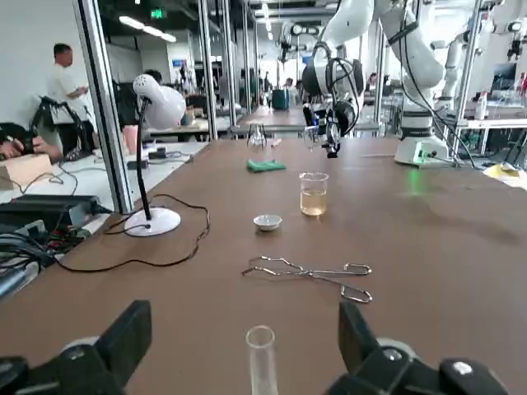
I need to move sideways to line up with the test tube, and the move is 0.2 in to the right.
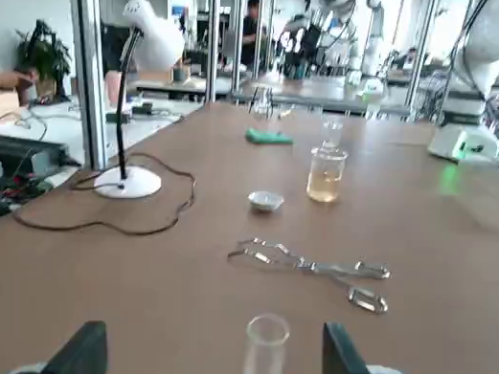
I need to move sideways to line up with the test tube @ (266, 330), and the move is 0.8 in to the right.
